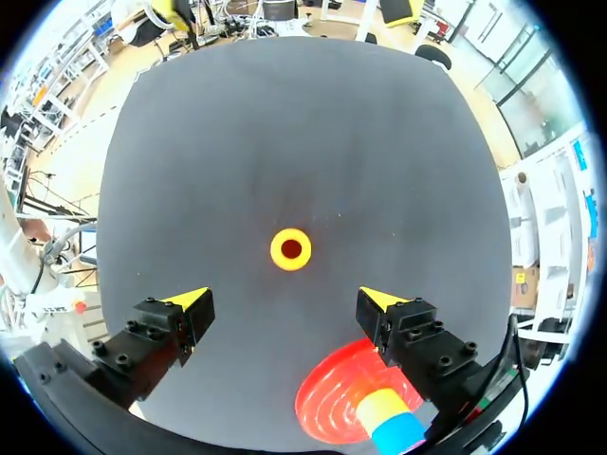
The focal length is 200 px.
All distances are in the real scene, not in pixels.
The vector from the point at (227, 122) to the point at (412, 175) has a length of 8.9 inches.
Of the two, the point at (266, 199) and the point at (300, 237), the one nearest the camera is the point at (300, 237).
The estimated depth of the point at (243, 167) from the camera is 7.7 inches.
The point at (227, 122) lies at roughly 8.1 inches from the camera.
